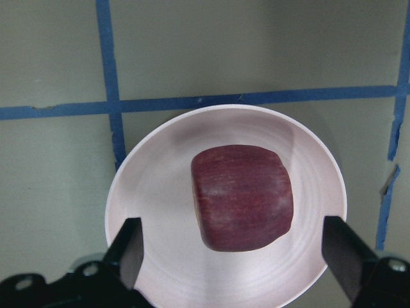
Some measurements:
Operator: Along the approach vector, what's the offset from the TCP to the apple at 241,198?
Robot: 3 centimetres
